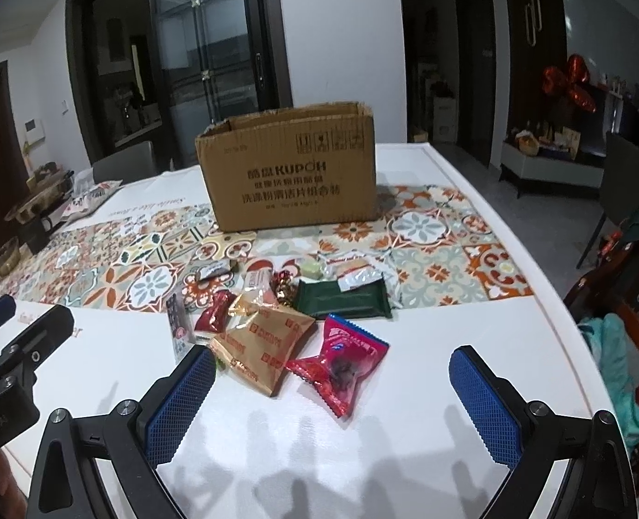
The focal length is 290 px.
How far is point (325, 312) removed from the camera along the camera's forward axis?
0.858 ft

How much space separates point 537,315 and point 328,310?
0.215m

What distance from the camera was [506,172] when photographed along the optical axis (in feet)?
6.804

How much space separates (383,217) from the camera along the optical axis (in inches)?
15.81

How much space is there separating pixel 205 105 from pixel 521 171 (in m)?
2.289

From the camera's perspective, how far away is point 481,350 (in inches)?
8.30

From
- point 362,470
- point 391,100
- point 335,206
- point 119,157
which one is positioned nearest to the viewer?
point 362,470

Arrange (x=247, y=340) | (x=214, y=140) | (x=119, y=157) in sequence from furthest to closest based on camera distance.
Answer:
(x=119, y=157) → (x=214, y=140) → (x=247, y=340)

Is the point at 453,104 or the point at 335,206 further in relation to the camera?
the point at 453,104

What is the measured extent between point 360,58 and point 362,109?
3.592 ft

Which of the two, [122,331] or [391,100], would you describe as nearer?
[122,331]

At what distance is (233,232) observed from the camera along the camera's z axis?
41.7cm

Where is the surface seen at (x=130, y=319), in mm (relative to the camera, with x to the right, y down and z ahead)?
(-235, 73, 292)

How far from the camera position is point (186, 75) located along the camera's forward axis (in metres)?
1.301

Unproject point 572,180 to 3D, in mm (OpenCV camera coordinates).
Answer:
(2176, -695, 1669)

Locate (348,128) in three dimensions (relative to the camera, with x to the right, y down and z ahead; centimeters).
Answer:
(3.3, -15.4, 30.9)

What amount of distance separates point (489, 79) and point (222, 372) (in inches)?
122.14

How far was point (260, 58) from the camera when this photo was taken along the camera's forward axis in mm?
1236

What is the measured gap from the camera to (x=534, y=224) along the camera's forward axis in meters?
1.561

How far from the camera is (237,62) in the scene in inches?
50.00

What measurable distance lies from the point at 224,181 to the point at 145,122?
3370mm

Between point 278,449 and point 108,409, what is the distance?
0.597ft

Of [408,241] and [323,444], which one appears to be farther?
[408,241]
